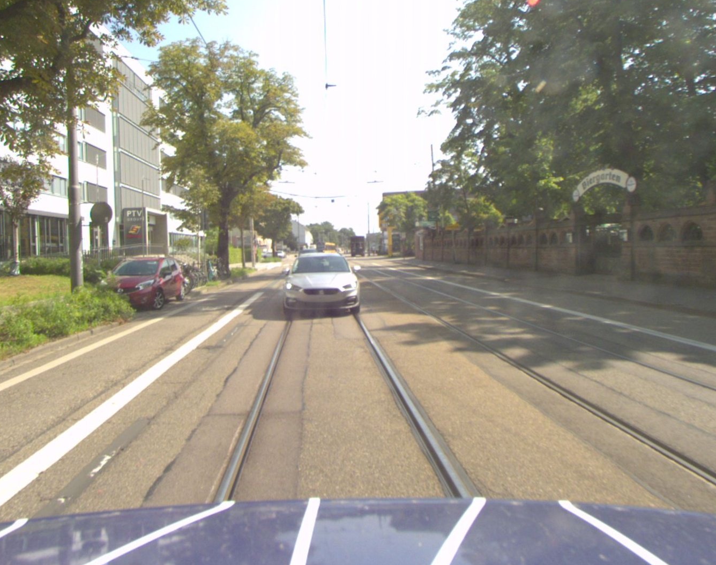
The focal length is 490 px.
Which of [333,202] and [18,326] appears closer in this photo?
[18,326]

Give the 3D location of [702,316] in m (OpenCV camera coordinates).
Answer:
(6.93, 0.66, 10.73)

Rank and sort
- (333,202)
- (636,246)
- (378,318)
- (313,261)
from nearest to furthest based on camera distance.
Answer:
1. (378,318)
2. (313,261)
3. (636,246)
4. (333,202)

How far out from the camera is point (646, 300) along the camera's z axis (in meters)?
13.5

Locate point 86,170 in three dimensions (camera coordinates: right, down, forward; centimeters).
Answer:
(-2091, -862, 3508)

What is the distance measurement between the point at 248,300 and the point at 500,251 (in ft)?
57.2

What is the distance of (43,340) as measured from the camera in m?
8.42

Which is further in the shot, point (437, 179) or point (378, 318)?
point (437, 179)

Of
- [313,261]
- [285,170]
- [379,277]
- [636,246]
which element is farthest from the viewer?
[379,277]

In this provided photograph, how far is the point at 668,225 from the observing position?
15383 mm

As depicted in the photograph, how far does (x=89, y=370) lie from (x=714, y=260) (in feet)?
48.9

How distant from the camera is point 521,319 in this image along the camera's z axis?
10654mm

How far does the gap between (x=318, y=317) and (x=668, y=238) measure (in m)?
11.4

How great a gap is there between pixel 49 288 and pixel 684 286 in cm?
2177

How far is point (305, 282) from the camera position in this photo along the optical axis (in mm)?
11001

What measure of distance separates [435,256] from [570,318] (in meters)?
34.2

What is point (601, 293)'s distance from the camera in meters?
15.3

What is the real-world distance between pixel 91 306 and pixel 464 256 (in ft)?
94.5

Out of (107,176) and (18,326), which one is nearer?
(18,326)

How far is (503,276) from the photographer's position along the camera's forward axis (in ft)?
77.5

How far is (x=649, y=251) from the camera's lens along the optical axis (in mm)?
16196

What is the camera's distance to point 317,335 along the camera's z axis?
9.02 meters

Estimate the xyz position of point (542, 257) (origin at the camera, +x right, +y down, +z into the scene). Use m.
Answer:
(8.39, -1.25, 23.63)
